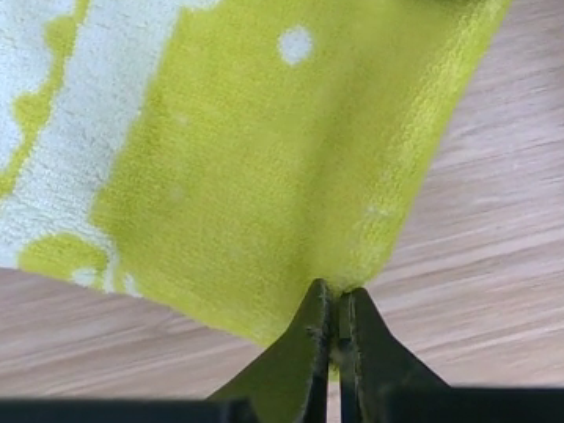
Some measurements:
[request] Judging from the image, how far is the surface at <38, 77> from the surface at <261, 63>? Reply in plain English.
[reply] Somewhere around 0.057 metres.
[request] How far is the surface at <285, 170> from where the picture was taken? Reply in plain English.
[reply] 0.160 metres or so.
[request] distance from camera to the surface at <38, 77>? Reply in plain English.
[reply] It's 0.166 metres away.
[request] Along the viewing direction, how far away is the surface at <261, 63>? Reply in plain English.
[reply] Roughly 0.162 metres from the viewpoint.
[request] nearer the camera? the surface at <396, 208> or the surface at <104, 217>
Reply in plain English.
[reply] Should be the surface at <396, 208>.
